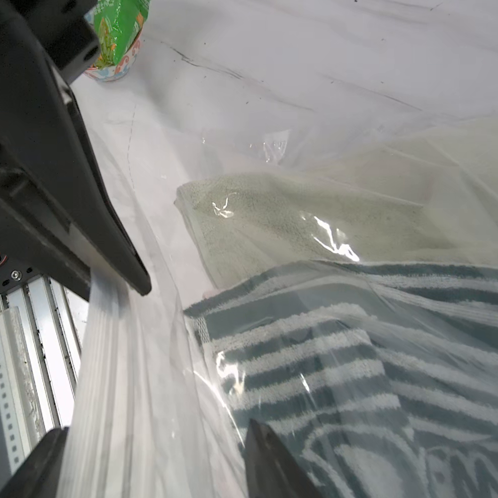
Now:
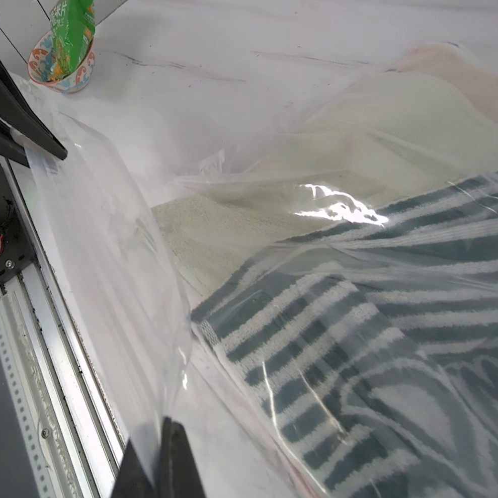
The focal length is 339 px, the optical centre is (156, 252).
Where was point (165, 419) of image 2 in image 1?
moved
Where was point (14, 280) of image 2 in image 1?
[19, 294]
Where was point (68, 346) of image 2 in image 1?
[74, 384]
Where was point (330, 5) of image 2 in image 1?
[424, 39]
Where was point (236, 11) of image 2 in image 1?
[312, 22]
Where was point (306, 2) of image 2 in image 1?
[395, 28]
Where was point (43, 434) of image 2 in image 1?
hidden
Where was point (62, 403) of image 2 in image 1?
hidden
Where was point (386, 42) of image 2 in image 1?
[485, 98]
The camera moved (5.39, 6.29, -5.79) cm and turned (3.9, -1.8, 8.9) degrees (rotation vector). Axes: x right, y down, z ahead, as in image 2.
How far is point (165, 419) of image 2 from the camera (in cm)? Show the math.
Match in image 1: it moved, so can't triangulate
Estimated depth ≈ 9.4 cm
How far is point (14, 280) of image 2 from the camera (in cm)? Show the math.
Match in image 1: (19, 294)
Lens distortion: small
With the camera's turn undone = (19, 294) rotated by (-3.9, 1.8, -8.9) degrees = (39, 337)
Shift in y = 337 − 280 = 57 px
Pixels from centre = 337 − 252 = 85 px
Depth = (focal length × move down − pixels from centre × move ahead) / shift = (339 × 6.29 − 85 × (-5.79)) / 57 = (2132.31 − (-492.15)) / 57 = 2624.46 / 57 = 46.0 cm
